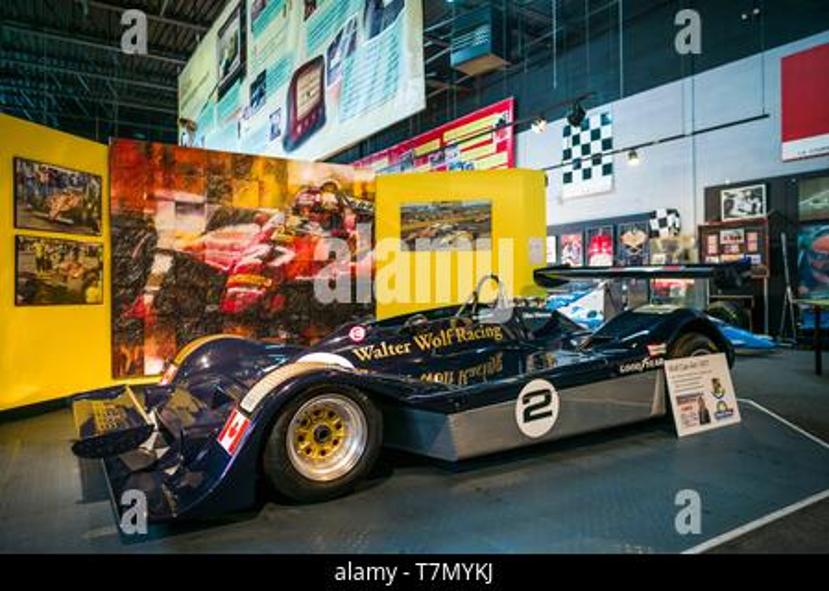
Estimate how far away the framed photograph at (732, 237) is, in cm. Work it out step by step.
Edge pixels: (719, 236), (744, 236)
True size ≈ 35.0 cm
Apparent size = 744 - 719 = 25 px
Focal length ≈ 570 px
Distance from the camera = focal length * true size / apparent size = 570 * 35.0 / 25 = 798.0 cm
